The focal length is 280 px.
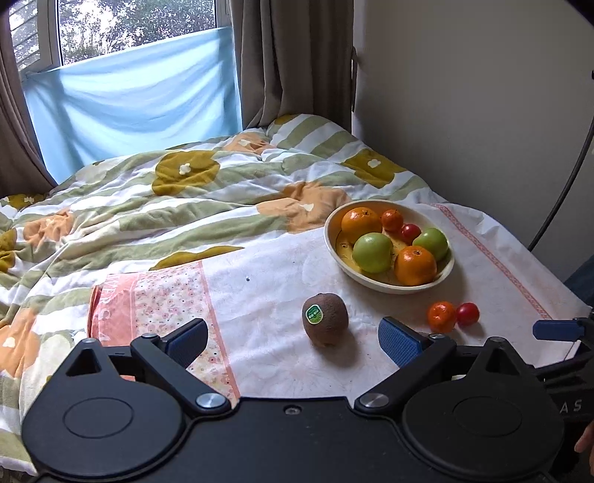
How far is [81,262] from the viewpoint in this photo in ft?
2.091

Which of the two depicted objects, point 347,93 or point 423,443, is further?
point 347,93

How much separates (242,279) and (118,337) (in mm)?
188

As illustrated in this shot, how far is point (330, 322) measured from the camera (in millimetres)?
280

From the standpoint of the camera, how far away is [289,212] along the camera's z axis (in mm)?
747

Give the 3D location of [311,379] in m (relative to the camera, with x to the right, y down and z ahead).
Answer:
(0.019, 0.126, 0.268)

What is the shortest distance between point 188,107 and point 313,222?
1.040 meters

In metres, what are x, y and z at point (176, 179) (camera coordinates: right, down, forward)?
(-0.403, -0.272, 0.873)

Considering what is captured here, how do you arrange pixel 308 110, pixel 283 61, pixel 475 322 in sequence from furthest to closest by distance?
pixel 308 110 > pixel 283 61 > pixel 475 322

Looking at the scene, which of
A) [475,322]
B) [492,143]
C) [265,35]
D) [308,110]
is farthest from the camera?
[308,110]

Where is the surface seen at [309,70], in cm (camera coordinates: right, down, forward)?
(7.7, -89.7, 110.0)

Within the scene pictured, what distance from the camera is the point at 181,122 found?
49.22 inches

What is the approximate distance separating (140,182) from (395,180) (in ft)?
2.933

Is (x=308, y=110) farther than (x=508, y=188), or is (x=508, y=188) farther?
(x=308, y=110)

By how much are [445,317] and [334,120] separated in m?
1.387

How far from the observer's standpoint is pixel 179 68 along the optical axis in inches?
41.95

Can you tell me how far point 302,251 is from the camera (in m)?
0.407

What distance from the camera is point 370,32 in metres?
0.982

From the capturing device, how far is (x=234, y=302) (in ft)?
1.117

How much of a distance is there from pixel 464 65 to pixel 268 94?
0.834 metres

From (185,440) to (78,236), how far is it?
36.40 inches

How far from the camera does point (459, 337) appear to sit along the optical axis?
0.969 feet
